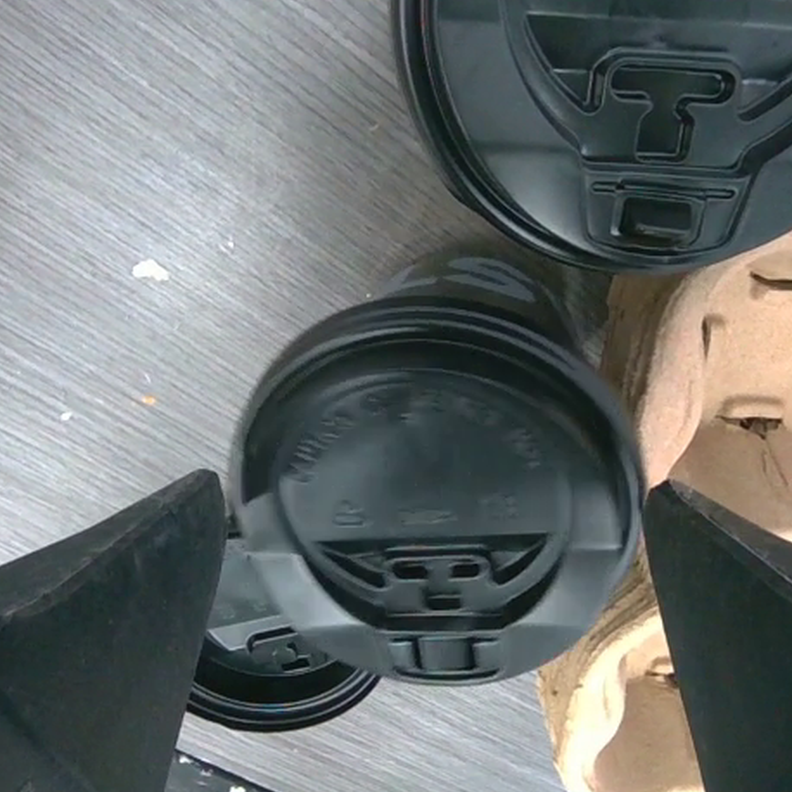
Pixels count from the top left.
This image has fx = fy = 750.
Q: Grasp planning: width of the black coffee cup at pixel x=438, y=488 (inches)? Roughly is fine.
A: 3 inches.
